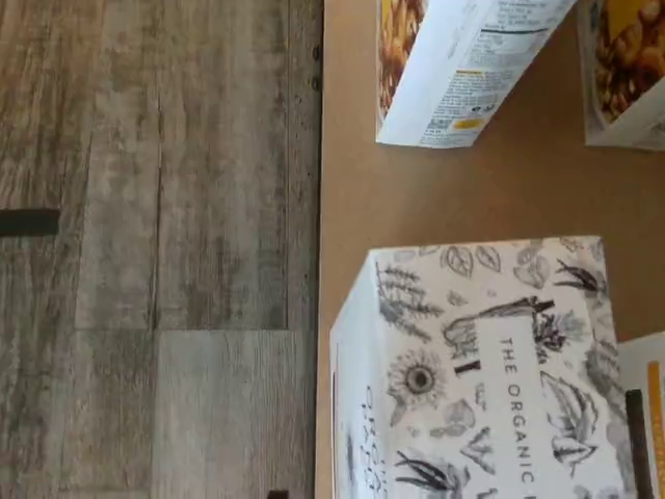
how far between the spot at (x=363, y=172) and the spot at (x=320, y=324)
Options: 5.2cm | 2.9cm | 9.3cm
9.3cm
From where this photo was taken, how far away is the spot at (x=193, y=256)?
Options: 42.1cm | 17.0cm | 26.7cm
42.1cm
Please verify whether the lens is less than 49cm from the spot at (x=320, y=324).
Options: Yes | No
Yes
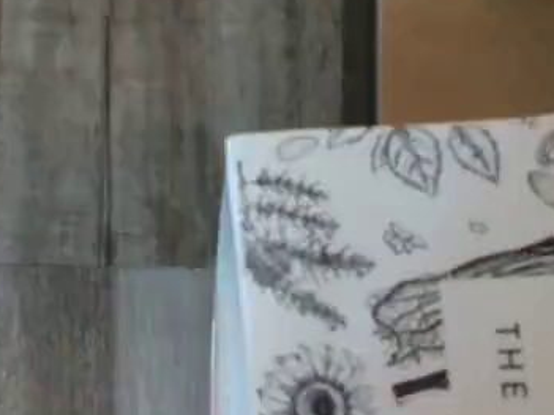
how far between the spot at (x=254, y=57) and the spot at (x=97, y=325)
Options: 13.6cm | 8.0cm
13.6cm
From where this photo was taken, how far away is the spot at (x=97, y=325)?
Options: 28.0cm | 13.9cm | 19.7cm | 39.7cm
39.7cm
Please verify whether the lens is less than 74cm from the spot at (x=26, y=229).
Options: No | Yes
Yes
